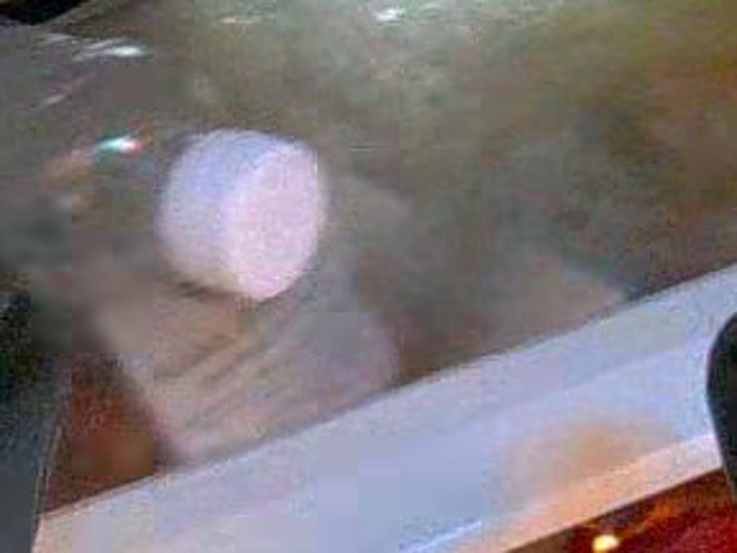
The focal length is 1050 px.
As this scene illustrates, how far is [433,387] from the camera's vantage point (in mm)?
170

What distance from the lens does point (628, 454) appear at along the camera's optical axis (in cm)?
15.8

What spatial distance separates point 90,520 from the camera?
0.517 feet

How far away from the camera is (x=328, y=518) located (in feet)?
0.513

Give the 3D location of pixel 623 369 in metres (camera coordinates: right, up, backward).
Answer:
(0.040, -0.015, -0.168)

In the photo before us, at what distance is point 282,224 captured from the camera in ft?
0.590

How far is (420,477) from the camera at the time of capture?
16.0 centimetres

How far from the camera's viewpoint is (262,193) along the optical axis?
0.576 feet

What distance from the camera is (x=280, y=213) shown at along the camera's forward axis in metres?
0.179
